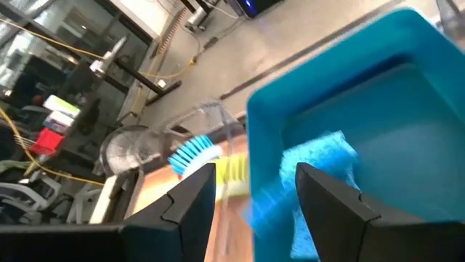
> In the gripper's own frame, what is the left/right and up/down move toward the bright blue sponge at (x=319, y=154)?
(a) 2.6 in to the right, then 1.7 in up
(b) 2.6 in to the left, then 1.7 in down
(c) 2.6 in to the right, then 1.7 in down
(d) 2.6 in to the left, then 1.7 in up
(c)
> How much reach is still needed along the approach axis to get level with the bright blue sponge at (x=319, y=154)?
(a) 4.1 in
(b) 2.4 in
(a)
